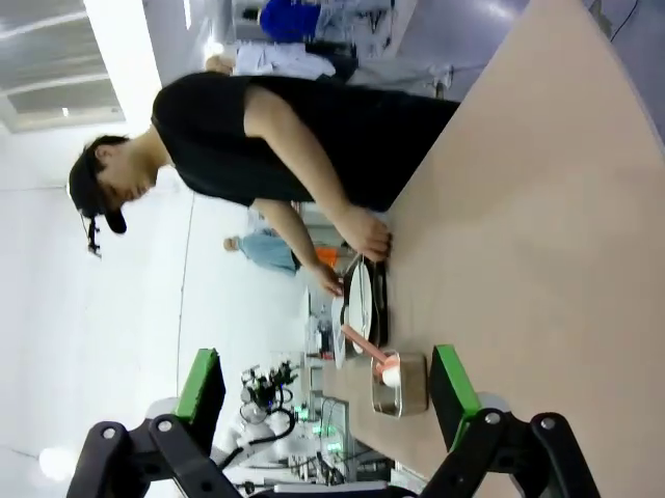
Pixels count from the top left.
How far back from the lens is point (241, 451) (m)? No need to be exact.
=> Maybe 1.1m.
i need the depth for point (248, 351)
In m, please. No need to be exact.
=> Point (248, 351) sits about 4.7m away.
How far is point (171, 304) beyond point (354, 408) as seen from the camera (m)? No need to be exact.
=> It's 3.3m farther away.
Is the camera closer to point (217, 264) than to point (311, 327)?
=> nope
